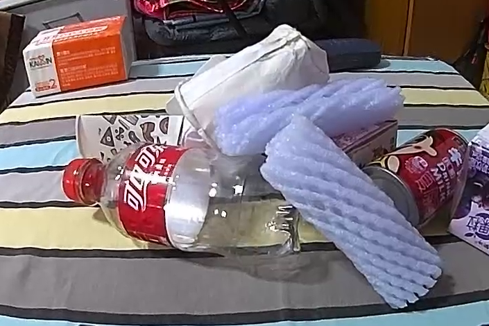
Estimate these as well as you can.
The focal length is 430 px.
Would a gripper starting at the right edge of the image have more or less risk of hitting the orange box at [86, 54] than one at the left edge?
less

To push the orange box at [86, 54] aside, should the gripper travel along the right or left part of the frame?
left

